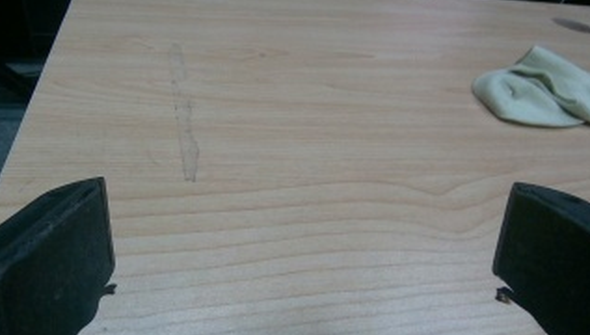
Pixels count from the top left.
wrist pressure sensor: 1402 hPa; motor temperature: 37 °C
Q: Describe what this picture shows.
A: A pale wood-grain tabletop is seen between two dark gripper fingers, with a crumpled light-coloured cloth near the right edge and a thin smudged mark on the left.
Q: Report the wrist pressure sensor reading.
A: 1402 hPa
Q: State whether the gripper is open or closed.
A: The gripper is open, with its two fingers held wide apart.
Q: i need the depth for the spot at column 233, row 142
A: 21.4 centimetres.
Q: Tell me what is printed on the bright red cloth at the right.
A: The cloth at the right is a pale greenish-cream, not bright red, and no print is visible on it.
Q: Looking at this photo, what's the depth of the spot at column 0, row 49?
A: 113.1 centimetres.
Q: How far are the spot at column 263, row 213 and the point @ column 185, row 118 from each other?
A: 8.2 centimetres.
